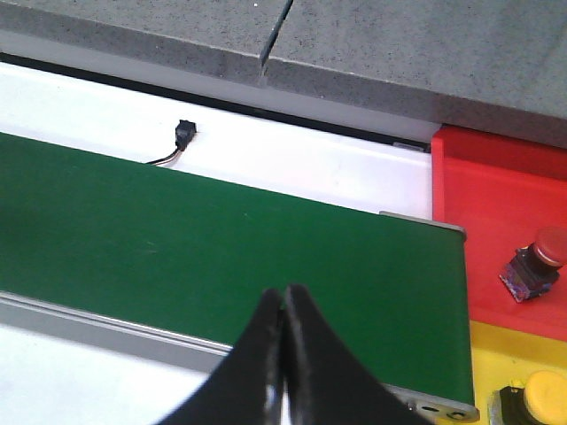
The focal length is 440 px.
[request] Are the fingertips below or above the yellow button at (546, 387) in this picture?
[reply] Above.
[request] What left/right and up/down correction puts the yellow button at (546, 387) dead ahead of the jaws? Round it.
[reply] Right by 7 inches and down by 6 inches.
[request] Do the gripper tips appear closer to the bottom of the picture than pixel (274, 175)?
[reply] Yes.
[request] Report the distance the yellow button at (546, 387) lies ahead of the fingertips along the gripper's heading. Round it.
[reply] Approx. 6 inches.
